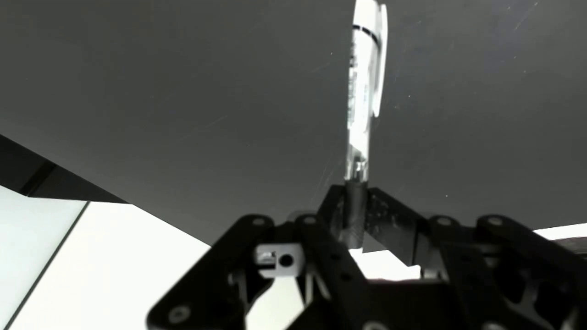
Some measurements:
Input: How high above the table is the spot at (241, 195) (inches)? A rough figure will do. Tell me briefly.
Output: Relative to the table, the height of the spot at (241, 195) is 0 inches.
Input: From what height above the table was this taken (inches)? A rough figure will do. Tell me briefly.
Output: The lens's height over the table is 11 inches.
